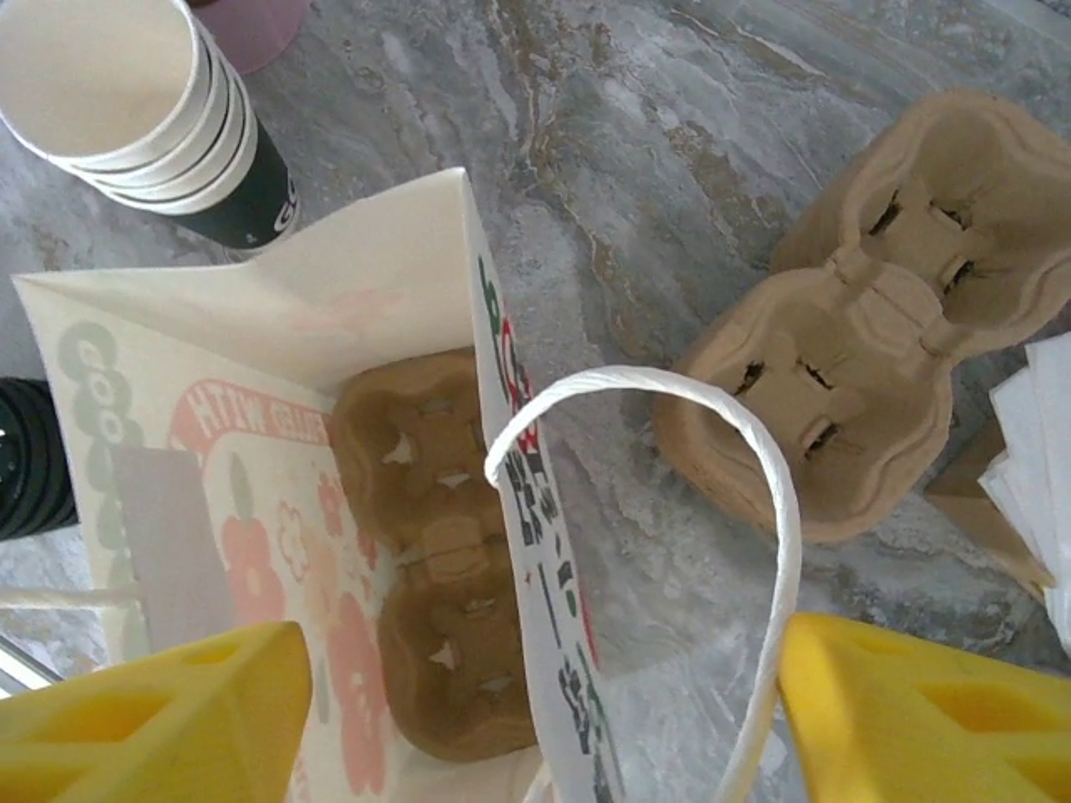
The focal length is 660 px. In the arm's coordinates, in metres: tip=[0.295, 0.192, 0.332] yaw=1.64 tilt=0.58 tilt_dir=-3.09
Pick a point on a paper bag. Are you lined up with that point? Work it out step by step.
Paper bag: pixel (198, 377)
Going straight down, the gripper lands at: (538, 532)
Error right in the picture ≈ -0.111 m
Error up in the picture ≈ 0.063 m
Picture right, in the arm's axes = (cos(yaw), sin(yaw)) = (cos(1.64), sin(1.64)) = (-0.069, 0.998)
Picture up, in the arm's axes = (-sin(yaw), cos(yaw)) = (-0.998, -0.069)
Move = error right × picture right + error up × picture up = -0.111 × (-0.069, 0.998) + 0.063 × (-0.998, -0.069) = (-0.055, -0.115) m
New position = tip + move = (0.295, 0.192) + (-0.055, -0.115) = (0.240, 0.077) m
Length of the move = √((-0.055)² + (-0.115)²) = 0.127 m
Lined up (within 0.02 m)? 0.127 ≥ 0.02, so no
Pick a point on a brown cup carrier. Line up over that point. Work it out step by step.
Brown cup carrier: pixel (939, 238)
Going straight down, the gripper lands at: (538, 532)
Error right in the picture ≈ 0.205 m
Error up in the picture ≈ 0.145 m
Picture right, in the arm's axes = (cos(yaw), sin(yaw)) = (cos(1.64), sin(1.64)) = (-0.069, 0.998)
Picture up, in the arm's axes = (-sin(yaw), cos(yaw)) = (-0.998, -0.069)
Move = error right × picture right + error up × picture up = 0.205 × (-0.069, 0.998) + 0.145 × (-0.998, -0.069) = (-0.159, 0.195) m
New position = tip + move = (0.295, 0.192) + (-0.159, 0.195) = (0.136, 0.387) m
Length of the move = √((-0.159)² + 0.195²) = 0.252 m
Lined up before moving (within 0.02 m)? 0.252 ≥ 0.02, so no
